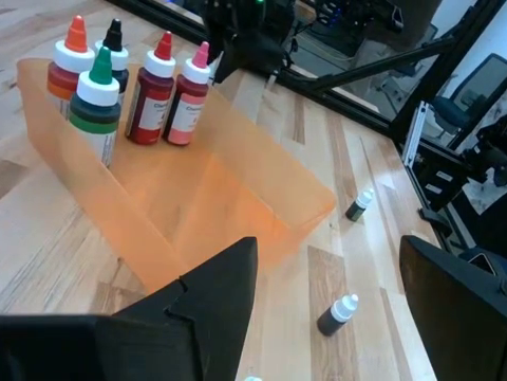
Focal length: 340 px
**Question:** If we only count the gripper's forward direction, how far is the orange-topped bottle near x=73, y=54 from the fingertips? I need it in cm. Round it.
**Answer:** 19

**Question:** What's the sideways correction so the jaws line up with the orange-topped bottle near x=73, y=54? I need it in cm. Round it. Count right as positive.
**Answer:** -19

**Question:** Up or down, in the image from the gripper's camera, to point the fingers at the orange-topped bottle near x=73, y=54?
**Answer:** up

